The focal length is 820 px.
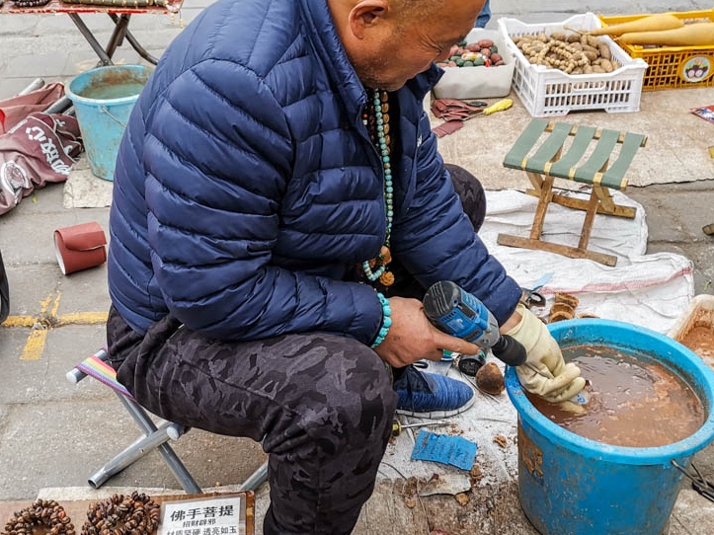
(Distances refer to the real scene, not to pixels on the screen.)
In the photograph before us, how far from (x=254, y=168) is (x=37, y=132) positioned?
327cm

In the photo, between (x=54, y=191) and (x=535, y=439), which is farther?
(x=54, y=191)

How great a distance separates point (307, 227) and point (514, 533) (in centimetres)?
124

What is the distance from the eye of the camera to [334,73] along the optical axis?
1.96 meters

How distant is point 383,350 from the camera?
223cm

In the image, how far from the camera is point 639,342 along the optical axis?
2.53 m

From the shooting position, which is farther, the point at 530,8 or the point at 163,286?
the point at 530,8

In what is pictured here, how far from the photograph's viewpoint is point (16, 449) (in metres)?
2.98

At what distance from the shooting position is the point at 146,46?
253 inches

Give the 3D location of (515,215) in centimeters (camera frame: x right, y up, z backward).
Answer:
(82, 27, -418)

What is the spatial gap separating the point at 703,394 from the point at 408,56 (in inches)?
51.6

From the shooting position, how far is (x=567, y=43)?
5.18 meters

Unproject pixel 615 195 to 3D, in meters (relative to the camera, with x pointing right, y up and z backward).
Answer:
(1.37, 0.38, -4.31)

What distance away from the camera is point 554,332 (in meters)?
2.54

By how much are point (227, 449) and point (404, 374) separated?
69cm

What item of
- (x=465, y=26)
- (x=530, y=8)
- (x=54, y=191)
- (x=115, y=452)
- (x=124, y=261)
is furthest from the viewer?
(x=530, y=8)

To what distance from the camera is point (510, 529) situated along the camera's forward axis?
2594 millimetres

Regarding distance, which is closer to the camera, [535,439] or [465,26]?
[465,26]

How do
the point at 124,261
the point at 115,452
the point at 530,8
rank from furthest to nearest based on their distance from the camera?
the point at 530,8
the point at 115,452
the point at 124,261

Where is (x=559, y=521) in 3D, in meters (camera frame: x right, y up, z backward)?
(0.60, -0.76, -2.44)

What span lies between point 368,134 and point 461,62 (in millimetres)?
3412

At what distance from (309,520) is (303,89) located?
3.53 feet

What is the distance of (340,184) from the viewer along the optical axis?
205 cm
